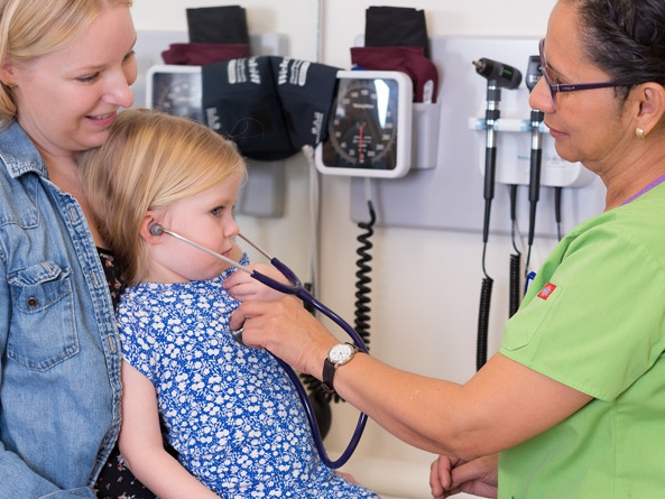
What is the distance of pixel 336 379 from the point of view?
1.28 metres

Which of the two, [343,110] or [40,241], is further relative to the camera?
[343,110]

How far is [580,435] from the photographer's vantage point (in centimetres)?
116

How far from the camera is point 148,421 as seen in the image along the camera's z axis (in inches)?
52.2

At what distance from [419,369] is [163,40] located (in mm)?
872

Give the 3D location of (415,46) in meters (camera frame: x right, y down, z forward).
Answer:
(0.16, -0.40, 1.93)

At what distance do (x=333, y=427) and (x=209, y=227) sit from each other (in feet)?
3.00

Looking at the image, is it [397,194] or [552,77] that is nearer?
[552,77]

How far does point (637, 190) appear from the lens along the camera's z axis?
1.24m

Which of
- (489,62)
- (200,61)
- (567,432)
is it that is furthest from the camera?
(200,61)

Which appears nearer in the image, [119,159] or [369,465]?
[119,159]

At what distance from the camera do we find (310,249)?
213 centimetres

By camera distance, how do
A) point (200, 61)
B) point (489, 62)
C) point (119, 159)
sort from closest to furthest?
1. point (119, 159)
2. point (489, 62)
3. point (200, 61)

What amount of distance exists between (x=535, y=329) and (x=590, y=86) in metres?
0.31

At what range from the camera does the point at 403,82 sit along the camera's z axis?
6.10 ft

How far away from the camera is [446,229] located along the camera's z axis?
2.01m

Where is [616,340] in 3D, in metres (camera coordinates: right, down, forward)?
(0.31, 0.10, 1.08)

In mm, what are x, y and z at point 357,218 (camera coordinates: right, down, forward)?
(52, -66, 2065)

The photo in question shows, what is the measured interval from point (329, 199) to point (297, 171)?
9cm

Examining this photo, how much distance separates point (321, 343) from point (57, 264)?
0.36m

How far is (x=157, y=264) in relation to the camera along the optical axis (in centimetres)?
142

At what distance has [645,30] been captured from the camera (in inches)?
44.8

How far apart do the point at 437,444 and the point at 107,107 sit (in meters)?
0.64
